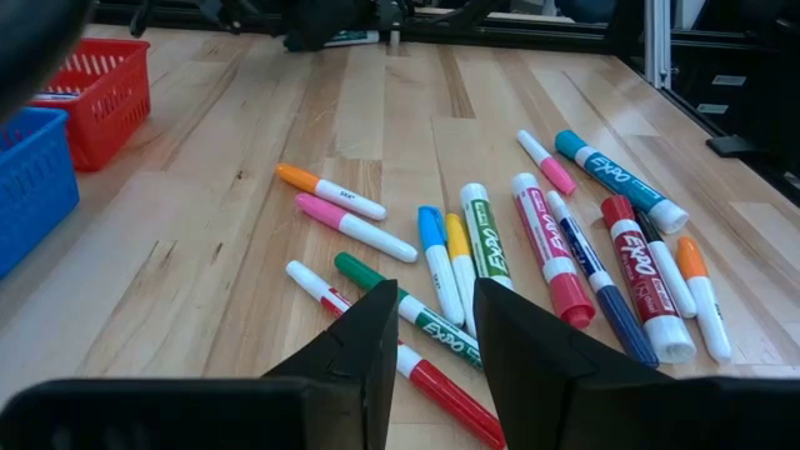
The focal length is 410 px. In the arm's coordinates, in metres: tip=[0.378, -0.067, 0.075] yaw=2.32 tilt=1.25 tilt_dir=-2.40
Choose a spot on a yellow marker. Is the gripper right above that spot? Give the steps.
Yellow marker: pixel (456, 235)
Spot straight below the gripper: (423, 442)
Error right in the image ≈ 0.023 m
Error up in the image ≈ 0.113 m
Image right, in the arm's axes = (cos(yaw), sin(yaw)) = (cos(2.32), sin(2.32)) = (-0.681, 0.732)
Image up, in the arm's axes = (-sin(yaw), cos(yaw)) = (-0.732, -0.681)
Move = error right * image right + error up * image up = 0.023 * (-0.681, 0.732) + 0.113 * (-0.732, -0.681) = (-0.098, -0.060) m
Target = tip + move = (0.378, -0.067) + (-0.098, -0.060) = (0.280, -0.127) m
Length of the move = sqrt((-0.098)^2 + (-0.060)^2) = 0.115 m
Lined up (within 0.02 m)? 0.115 >= 0.02, so no
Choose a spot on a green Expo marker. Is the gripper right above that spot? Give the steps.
Green Expo marker: pixel (356, 270)
Spot straight below the gripper: (423, 442)
Error right in the image ≈ -0.033 m
Error up in the image ≈ 0.083 m
Image right, in the arm's axes = (cos(yaw), sin(yaw)) = (cos(2.32), sin(2.32)) = (-0.681, 0.732)
Image up, in the arm's axes = (-sin(yaw), cos(yaw)) = (-0.732, -0.681)
Move = error right * image right + error up * image up = -0.033 * (-0.681, 0.732) + 0.083 * (-0.732, -0.681) = (-0.038, -0.081) m
Target = tip + move = (0.378, -0.067) + (-0.038, -0.081) = (0.340, -0.148) m
Length of the move = sqrt((-0.038)^2 + (-0.081)^2) = 0.089 m
Lined up (within 0.02 m)? 0.089 >= 0.02, so no
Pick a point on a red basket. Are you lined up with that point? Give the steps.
Red basket: pixel (109, 55)
Spot straight below the gripper: (423, 442)
Error right in the image ≈ -0.246 m
Error up in the image ≈ 0.261 m
Image right, in the arm's axes = (cos(yaw), sin(yaw)) = (cos(2.32), sin(2.32)) = (-0.681, 0.732)
Image up, in the arm's axes = (-sin(yaw), cos(yaw)) = (-0.732, -0.681)
Move = error right * image right + error up * image up = -0.246 * (-0.681, 0.732) + 0.261 * (-0.732, -0.681) = (-0.024, -0.358) m
Target = tip + move = (0.378, -0.067) + (-0.024, -0.358) = (0.354, -0.425) m
Length of the move = sqrt((-0.024)^2 + (-0.358)^2) = 0.359 m
Lined up (within 0.02 m)? 0.359 >= 0.02, so no
